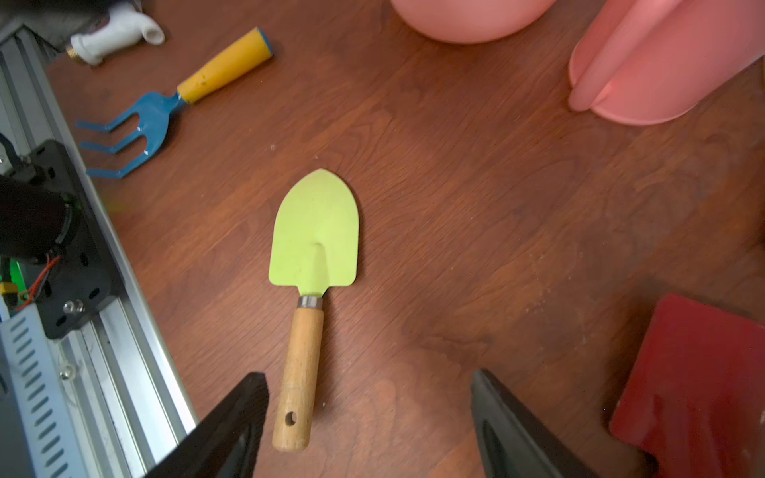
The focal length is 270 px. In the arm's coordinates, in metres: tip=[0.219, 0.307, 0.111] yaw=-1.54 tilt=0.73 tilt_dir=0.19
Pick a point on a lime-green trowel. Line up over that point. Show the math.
Lime-green trowel: at (314, 249)
Where the gripper would land: (392, 349)
Error right in the picture ≈ -0.062 m
Error up in the picture ≈ 0.069 m
Picture right, in the arm's axes = (cos(yaw), sin(yaw)) = (cos(-1.54), sin(-1.54)) = (0.031, -1.000)
Picture up, in the arm's axes = (-sin(yaw), cos(yaw)) = (1.000, 0.031)
Move = error right × picture right + error up × picture up = -0.062 × (0.031, -1.000) + 0.069 × (1.000, 0.031) = (0.067, 0.064) m
Target = tip + move = (0.219, 0.307) + (0.067, 0.064) = (0.286, 0.371) m
Length of the move = √(0.067² + 0.064²) = 0.093 m
Lined up already (within 0.02 m)? 0.093 ≥ 0.02, so no
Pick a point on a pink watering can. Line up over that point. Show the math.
Pink watering can: at (657, 52)
Where the gripper would land: (392, 349)
Error right in the picture ≈ 0.166 m
Error up in the picture ≈ 0.166 m
Picture right, in the arm's axes = (cos(yaw), sin(yaw)) = (cos(-1.54), sin(-1.54)) = (0.031, -1.000)
Picture up, in the arm's axes = (-sin(yaw), cos(yaw)) = (1.000, 0.031)
Move = error right × picture right + error up × picture up = 0.166 × (0.031, -1.000) + 0.166 × (1.000, 0.031) = (0.171, -0.161) m
Target = tip + move = (0.219, 0.307) + (0.171, -0.161) = (0.390, 0.146) m
Length of the move = √(0.171² + (-0.161)²) = 0.235 m
Lined up already (within 0.02 m)? 0.235 ≥ 0.02, so no
